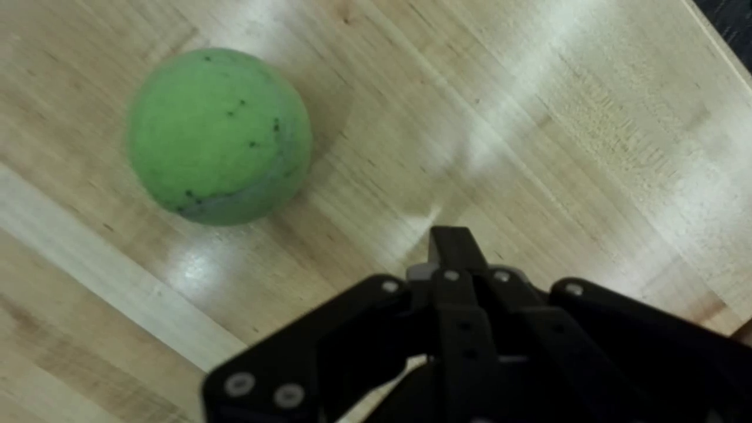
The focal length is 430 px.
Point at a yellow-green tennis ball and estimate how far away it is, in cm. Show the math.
Position in the image: (218, 119)
Edge pixels: (209, 223), (229, 50)
Apparent size = sqrt((229 - 209)^2 + (223 - 50)^2) = 174 px
True size: about 6.0 cm
Distance from the camera = focal length * true size / apparent size = 430 * 6.0 / 174 = 14.8 cm
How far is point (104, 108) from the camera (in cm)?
19.2
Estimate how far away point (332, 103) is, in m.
0.20
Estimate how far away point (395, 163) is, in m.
0.20
